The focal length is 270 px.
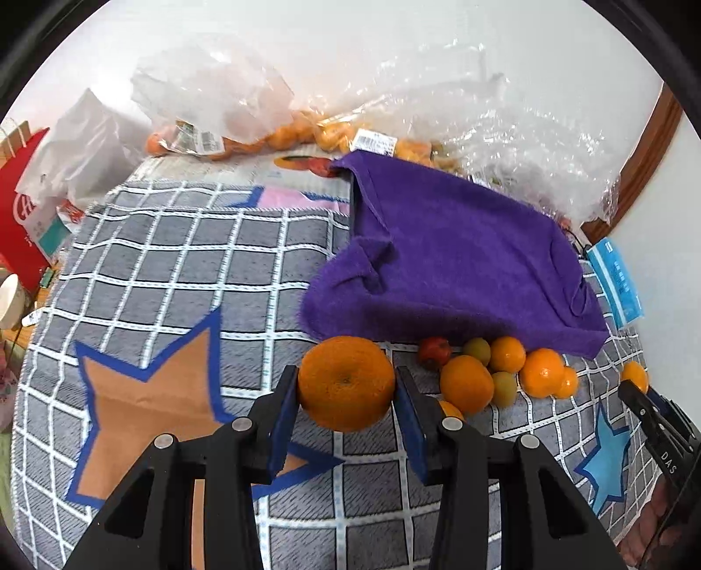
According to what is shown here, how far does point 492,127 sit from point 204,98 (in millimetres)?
356

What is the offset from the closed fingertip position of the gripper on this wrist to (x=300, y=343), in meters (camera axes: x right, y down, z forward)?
(-0.028, -0.010, 0.033)

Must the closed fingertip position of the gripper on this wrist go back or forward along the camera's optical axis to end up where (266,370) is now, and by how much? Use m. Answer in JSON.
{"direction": "forward", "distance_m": 0.022}

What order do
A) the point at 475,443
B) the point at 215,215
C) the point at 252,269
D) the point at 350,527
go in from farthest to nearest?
1. the point at 215,215
2. the point at 252,269
3. the point at 350,527
4. the point at 475,443

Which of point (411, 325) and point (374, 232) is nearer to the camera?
point (411, 325)

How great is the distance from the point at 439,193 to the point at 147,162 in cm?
38.8

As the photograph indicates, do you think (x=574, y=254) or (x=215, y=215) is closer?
(x=215, y=215)

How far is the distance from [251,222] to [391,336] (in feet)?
0.501

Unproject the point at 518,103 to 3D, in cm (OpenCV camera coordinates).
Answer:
(24.0, -27.8, 23.5)

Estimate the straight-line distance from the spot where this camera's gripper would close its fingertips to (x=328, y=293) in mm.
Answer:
50

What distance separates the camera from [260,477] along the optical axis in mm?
60

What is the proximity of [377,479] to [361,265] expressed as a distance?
12.8cm

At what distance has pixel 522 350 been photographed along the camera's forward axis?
17.8 cm

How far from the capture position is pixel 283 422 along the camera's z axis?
0.079 meters

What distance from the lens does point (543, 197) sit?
30.8cm

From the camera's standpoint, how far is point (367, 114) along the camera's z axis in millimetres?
291

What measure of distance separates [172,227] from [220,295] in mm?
95

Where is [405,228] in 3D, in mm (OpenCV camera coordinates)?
(59, -74, 252)

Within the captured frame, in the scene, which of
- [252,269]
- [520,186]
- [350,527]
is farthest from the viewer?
[520,186]

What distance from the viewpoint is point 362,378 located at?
0.318 feet

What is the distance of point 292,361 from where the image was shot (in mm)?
156

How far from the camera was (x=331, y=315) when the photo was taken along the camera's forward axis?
0.162 m

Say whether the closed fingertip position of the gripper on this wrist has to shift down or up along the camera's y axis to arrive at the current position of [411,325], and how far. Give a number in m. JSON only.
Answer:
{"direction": "up", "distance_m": 0.021}

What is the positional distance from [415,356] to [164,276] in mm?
199

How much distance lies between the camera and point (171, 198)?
0.215 m

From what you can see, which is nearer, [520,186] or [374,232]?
[374,232]

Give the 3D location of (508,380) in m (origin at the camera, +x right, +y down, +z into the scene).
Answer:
(0.120, 0.056, 0.166)
